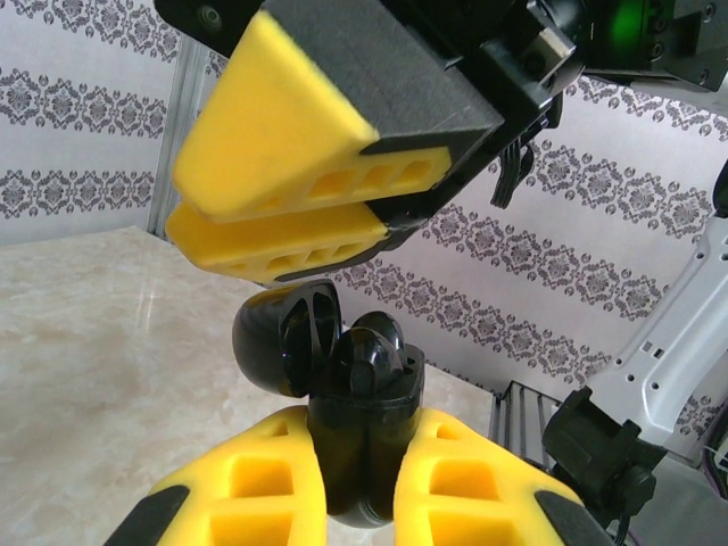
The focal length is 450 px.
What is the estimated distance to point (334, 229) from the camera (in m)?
0.13

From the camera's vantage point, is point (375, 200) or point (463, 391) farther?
point (463, 391)

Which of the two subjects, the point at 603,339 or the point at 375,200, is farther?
the point at 603,339

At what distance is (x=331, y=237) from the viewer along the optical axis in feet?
0.42

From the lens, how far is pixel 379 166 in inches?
3.80

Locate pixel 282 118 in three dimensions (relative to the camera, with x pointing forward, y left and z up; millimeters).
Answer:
(87, 14, 31)

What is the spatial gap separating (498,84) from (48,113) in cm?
71.8

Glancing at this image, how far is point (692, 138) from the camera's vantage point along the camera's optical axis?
59.3cm

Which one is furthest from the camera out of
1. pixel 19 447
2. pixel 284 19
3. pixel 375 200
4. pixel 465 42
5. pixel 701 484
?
pixel 701 484

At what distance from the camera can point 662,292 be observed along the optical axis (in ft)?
2.11

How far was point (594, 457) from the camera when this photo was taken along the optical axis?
37.3cm

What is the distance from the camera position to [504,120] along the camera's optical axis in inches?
4.75

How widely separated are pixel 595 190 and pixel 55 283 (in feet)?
2.48

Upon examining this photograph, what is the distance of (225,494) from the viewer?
62 mm

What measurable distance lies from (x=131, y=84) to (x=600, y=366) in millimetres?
879

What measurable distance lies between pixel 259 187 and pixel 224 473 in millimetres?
52

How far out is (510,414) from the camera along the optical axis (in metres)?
0.65

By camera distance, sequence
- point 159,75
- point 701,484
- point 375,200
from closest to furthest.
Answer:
point 375,200, point 701,484, point 159,75

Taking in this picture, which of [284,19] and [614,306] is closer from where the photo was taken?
[284,19]

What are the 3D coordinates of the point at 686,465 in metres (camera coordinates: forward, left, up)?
(0.637, -0.475, -0.272)

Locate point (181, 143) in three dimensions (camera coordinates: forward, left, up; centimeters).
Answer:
(84.8, 33.3, 25.3)

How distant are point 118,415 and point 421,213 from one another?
15.07 inches

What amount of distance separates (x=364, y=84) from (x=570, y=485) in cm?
42.4
